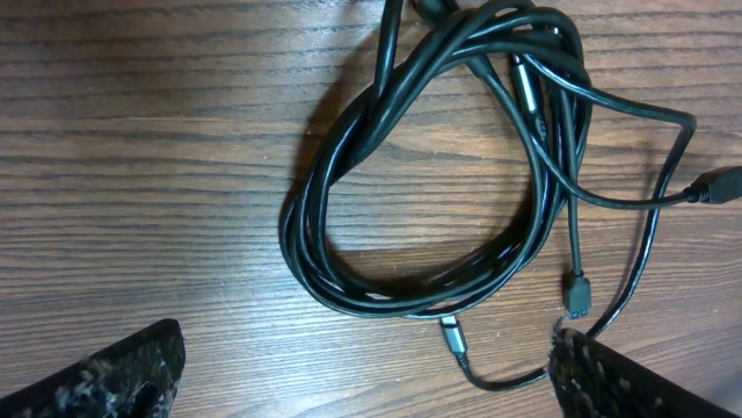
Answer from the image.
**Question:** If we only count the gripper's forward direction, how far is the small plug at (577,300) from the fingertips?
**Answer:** 0.108 m

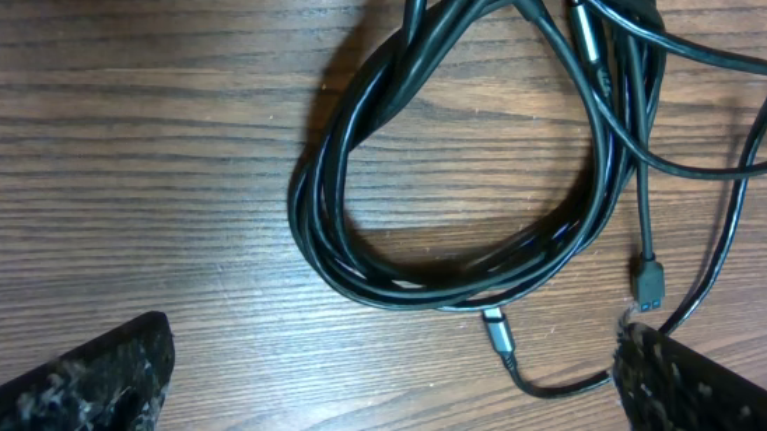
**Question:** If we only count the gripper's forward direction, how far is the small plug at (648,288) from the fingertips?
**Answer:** 0.108 m

